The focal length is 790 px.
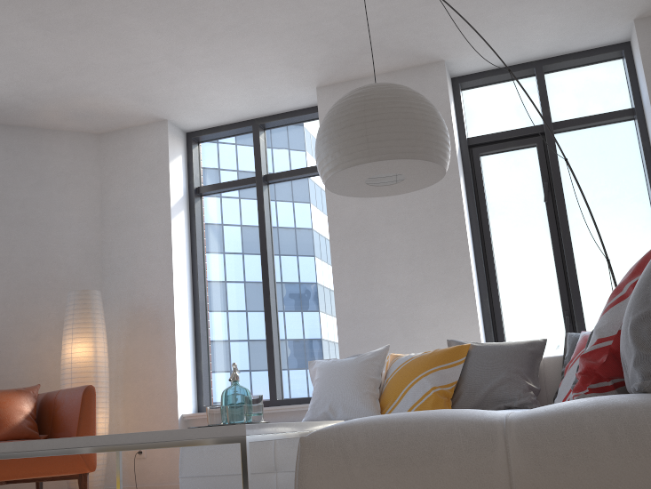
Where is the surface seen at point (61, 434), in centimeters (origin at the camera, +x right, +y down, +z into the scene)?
(-168, 121, 496)

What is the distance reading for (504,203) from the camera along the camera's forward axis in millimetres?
6019

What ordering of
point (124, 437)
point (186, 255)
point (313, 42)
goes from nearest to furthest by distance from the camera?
1. point (124, 437)
2. point (313, 42)
3. point (186, 255)

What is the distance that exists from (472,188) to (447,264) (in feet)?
2.40

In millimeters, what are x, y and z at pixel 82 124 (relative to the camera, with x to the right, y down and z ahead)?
(-2017, -998, 6414)

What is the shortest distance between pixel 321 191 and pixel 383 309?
1290mm

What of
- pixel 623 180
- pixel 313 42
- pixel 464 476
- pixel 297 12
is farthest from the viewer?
pixel 623 180

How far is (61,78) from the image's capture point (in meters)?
5.59

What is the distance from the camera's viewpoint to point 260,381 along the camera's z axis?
6.29 metres

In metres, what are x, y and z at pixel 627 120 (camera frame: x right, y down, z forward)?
(2.20, -0.91, 5.88)

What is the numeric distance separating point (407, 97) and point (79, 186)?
12.9 feet

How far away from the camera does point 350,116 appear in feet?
10.8

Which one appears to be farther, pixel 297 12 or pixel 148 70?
pixel 148 70

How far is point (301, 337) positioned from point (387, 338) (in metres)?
0.92

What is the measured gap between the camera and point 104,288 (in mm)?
6344

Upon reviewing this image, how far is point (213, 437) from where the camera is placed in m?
2.33

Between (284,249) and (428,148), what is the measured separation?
329 centimetres

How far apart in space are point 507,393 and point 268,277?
8.64 feet

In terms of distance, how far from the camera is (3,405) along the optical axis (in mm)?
4924

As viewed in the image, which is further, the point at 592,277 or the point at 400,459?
the point at 592,277

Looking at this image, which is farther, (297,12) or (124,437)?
(297,12)

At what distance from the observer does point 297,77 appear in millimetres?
5942

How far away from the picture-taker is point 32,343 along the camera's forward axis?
599cm
